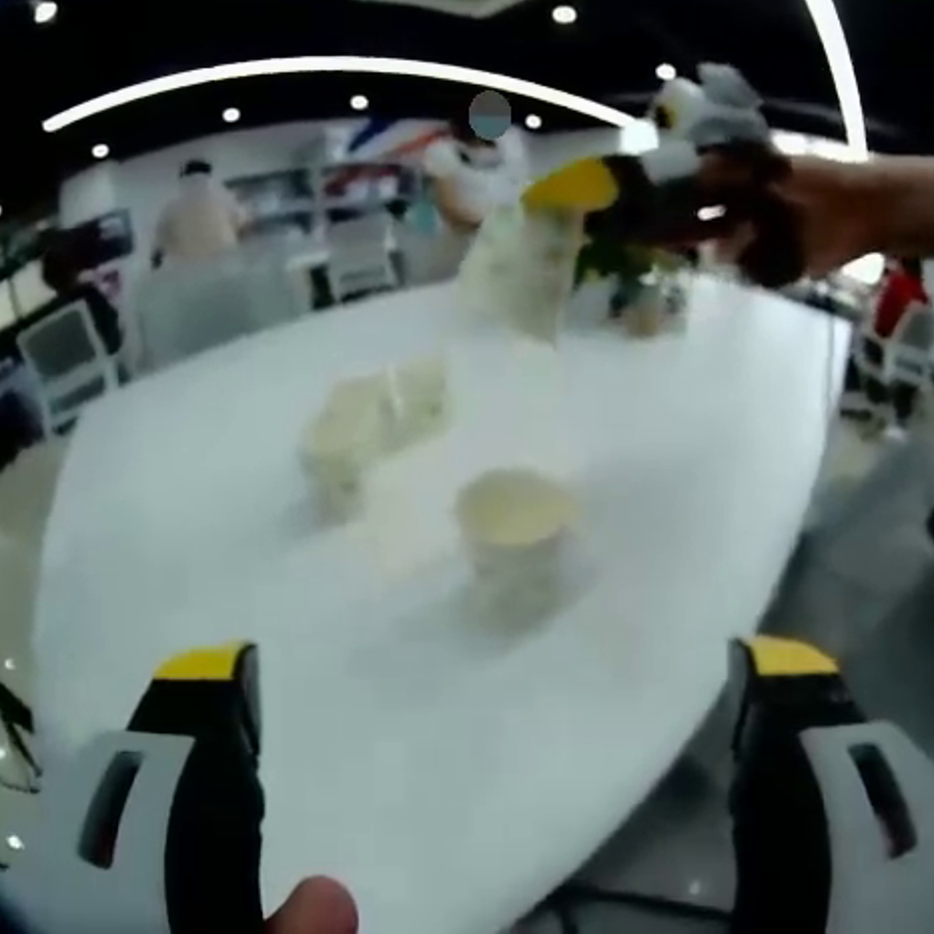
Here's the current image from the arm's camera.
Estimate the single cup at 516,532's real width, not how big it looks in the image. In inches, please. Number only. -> 2.3
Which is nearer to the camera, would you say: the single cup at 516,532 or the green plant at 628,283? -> single cup
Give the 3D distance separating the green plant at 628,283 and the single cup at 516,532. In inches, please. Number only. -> 30.1
